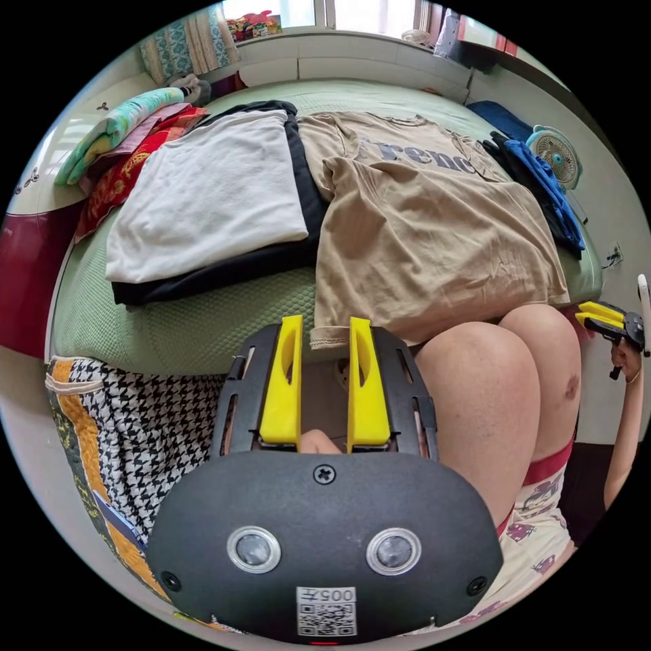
[request] Can you see whether pixel 445,355 or pixel 416,192 is farther from the camera?
[reply] pixel 416,192
[request] Give me the direct distance from pixel 306,195 to pixel 466,374.
[reply] 0.304 metres
[request] How far are pixel 445,355 and pixel 322,179 from each other?
[reply] 0.299 metres
[request] Distance to pixel 192,399 exceeds distance to pixel 306,195 by how much?
[reply] 0.195 metres
[request] what depth is pixel 466,374 at
[reply] 0.169 metres
[request] Between pixel 222,202 and pixel 322,179, what's closest to the camera?
[reply] pixel 222,202
[request] How far is pixel 222,202 located from pixel 416,192?
[reply] 0.305 metres
